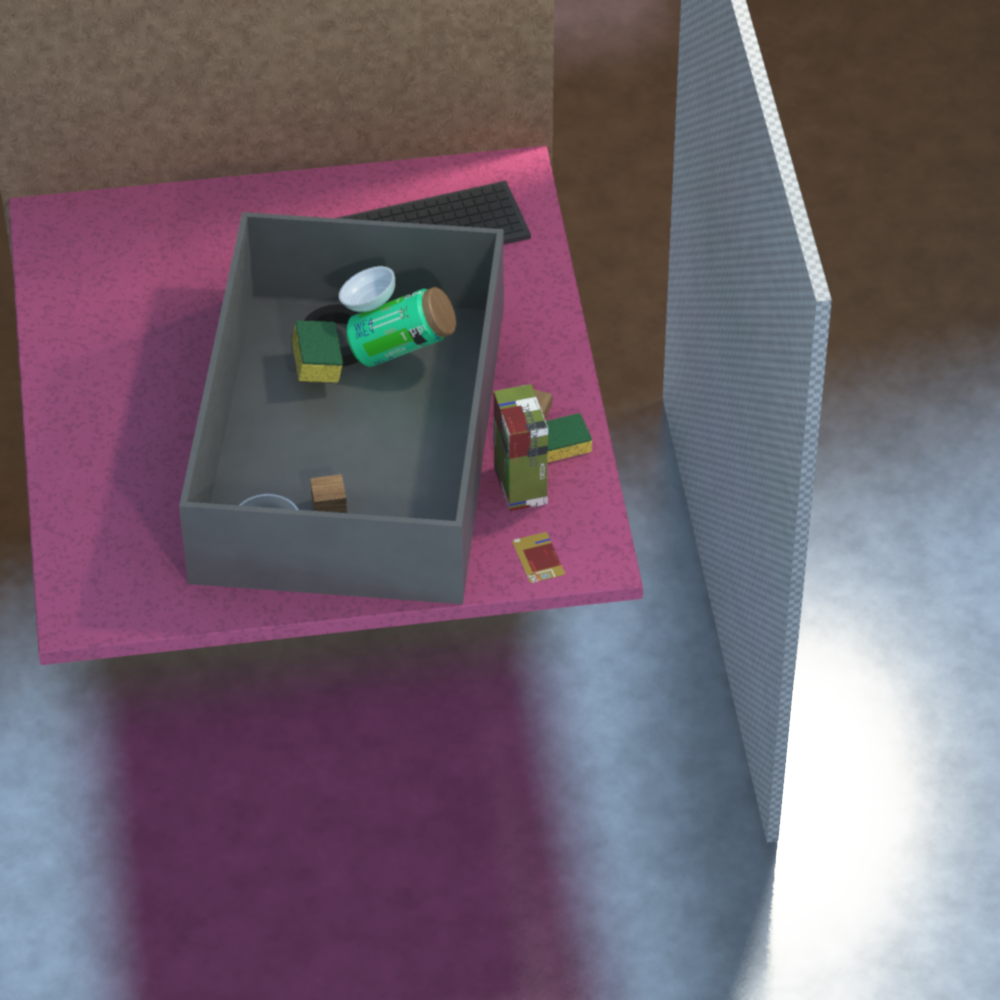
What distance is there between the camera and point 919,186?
648.0 cm

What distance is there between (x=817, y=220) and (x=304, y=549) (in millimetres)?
1851

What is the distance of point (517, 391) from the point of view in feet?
16.412

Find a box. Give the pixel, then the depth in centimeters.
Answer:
[520, 447], 497.1 centimeters

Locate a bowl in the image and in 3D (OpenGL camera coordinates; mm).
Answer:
(368, 289), at (-200, 320, -5239)

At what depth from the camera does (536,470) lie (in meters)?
5.017

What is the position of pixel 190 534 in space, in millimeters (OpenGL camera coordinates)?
(-440, -49, -4897)

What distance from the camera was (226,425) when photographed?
518.3 cm

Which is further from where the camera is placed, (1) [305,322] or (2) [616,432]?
(2) [616,432]

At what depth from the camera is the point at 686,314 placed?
225.57 inches

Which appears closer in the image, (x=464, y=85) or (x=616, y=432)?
(x=464, y=85)

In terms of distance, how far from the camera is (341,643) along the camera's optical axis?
5.752 m

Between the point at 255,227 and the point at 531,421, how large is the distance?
59.4cm

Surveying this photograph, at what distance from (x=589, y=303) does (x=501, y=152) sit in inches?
29.19

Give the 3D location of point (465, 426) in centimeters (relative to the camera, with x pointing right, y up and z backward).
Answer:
(-5.2, 11.0, -518.0)

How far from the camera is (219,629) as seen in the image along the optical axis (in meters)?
4.924

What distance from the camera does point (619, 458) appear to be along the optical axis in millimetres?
6025

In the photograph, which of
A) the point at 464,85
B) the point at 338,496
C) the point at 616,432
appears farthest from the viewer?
the point at 616,432

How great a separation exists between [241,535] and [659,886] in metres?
0.989
